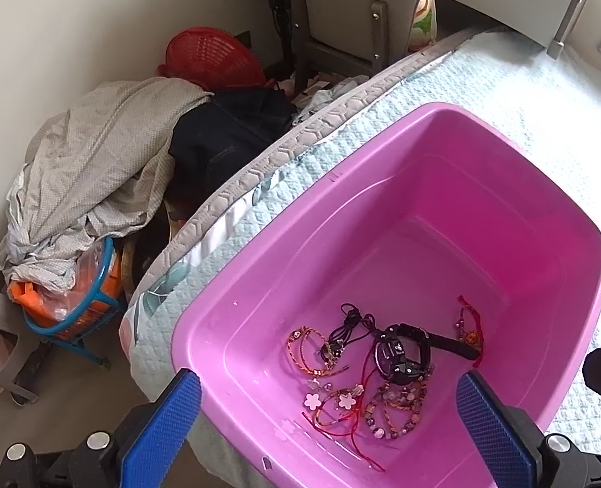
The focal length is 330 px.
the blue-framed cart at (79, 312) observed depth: 0.63 m.
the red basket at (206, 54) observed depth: 0.83 m.
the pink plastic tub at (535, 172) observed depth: 0.27 m.
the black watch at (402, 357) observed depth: 0.31 m.
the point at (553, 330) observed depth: 0.24 m.
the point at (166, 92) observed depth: 0.75 m.
